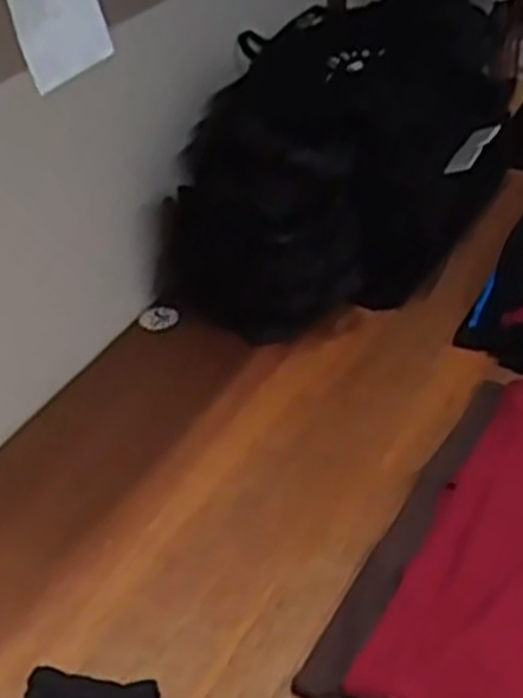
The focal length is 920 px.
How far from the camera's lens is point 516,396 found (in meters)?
1.122

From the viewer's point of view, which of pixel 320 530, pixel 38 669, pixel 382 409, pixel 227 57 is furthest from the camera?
pixel 227 57

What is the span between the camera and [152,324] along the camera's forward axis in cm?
140.0

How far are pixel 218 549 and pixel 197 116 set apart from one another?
0.715 metres

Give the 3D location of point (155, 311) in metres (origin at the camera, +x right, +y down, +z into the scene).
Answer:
(-0.161, -0.055, 1.419)

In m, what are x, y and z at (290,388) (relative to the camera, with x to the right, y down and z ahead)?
(0.039, 0.054, 1.229)

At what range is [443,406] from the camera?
1.208 m

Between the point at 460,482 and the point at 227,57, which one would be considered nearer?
the point at 460,482

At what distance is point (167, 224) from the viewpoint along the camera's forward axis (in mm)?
1472

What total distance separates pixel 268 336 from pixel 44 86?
0.711 meters

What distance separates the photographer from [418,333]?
4.682 ft

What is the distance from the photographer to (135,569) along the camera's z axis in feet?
3.302

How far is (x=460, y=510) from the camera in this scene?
1065 millimetres

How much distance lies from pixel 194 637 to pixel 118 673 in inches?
4.02

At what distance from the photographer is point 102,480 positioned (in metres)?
1.115

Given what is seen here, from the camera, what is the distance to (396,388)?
47.75 inches

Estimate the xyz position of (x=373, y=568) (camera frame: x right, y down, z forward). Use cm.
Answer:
(11.8, 23.1, 95.0)

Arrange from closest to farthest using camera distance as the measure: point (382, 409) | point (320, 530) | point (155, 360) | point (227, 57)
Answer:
point (320, 530) → point (382, 409) → point (155, 360) → point (227, 57)

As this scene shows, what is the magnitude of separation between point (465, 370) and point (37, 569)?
0.634m

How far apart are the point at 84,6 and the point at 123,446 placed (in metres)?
0.599

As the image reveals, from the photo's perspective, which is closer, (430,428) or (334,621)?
(334,621)

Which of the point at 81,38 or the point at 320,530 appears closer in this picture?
the point at 81,38

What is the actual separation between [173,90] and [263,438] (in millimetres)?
527
